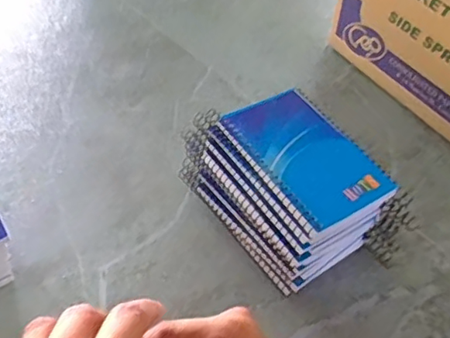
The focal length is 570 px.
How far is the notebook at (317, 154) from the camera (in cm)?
43.9
